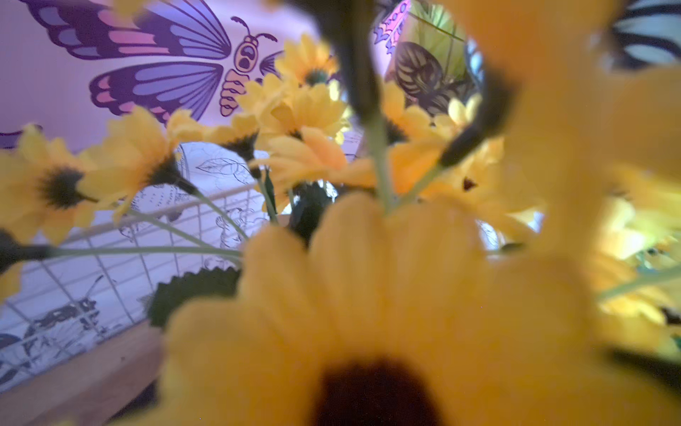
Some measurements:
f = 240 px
* **nearer of the spot at (50, 186) and the spot at (122, 369):** the spot at (50, 186)
* **the spot at (87, 72) compared to the spot at (200, 96), nearer:** the spot at (87, 72)
* **distance to the spot at (167, 29) minus distance to the spot at (97, 313):** 3.2 in
* **the spot at (143, 33) ↔ the spot at (87, 72) distance:** 2.2 in
* **camera-to-spot at (143, 33) distance:** 8.2 in
* **Distance (the spot at (97, 313), the spot at (200, 96)):** 8.8 in
